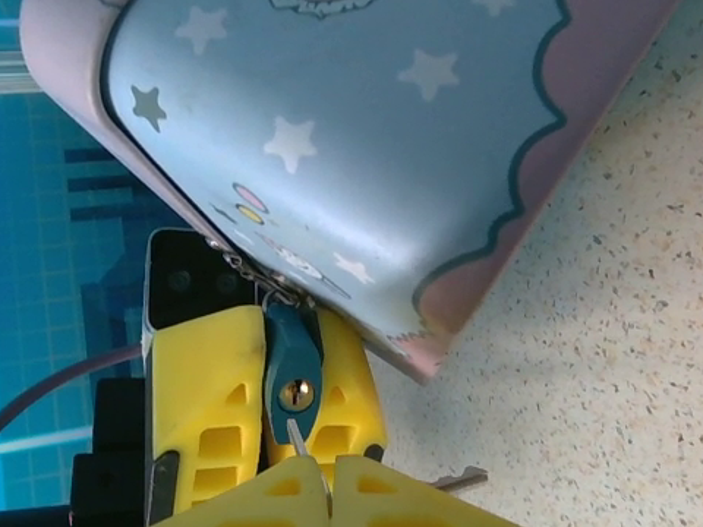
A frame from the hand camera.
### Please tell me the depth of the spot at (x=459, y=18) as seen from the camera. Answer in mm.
66 mm

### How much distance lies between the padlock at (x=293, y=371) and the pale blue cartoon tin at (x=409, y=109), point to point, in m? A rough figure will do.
0.07 m

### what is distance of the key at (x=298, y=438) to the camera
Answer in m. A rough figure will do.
0.13 m

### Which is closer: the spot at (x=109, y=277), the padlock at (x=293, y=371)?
the padlock at (x=293, y=371)

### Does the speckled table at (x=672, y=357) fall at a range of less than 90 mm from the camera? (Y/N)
N

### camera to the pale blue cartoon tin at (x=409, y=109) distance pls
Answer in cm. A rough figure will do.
7 cm

